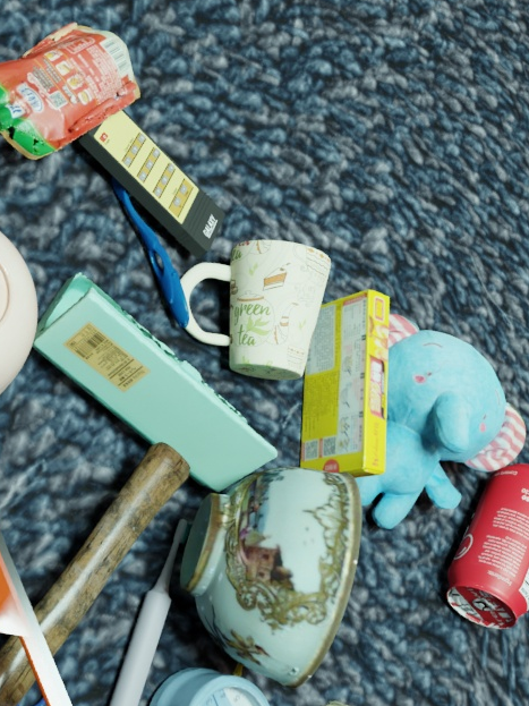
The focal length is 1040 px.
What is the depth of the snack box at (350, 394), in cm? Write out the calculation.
Edge pixels: (358, 292), (353, 476)
True size ≈ 15.3 cm
Size in the image = sqrt((358 - 353)^2 + (476 - 292)^2) = 184 px
Distance = focal length * true size / size in the image = 1040 * 15.3 / 184 = 86.5 cm
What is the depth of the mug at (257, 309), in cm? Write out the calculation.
Edge pixels: (180, 279), (328, 279)
True size ≈ 11.8 cm
Size in the image = 328 - 180 = 148 px
Distance = focal length * true size / size in the image = 1040 * 11.8 / 148 = 82.9 cm
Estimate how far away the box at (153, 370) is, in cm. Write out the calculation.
Edge pixels: (49, 304), (249, 473)
True size ≈ 19.0 cm
Size in the image = sqrt((249 - 49)^2 + (473 - 304)^2) = 262 px
Distance = focal length * true size / size in the image = 1040 * 19.0 / 262 = 75.4 cm
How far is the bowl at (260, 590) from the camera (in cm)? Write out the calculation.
Edge pixels: (283, 468), (283, 685)
True size ≈ 15.6 cm
Size in the image = 685 - 468 = 217 px
Distance = focal length * true size / size in the image = 1040 * 15.6 / 217 = 74.8 cm
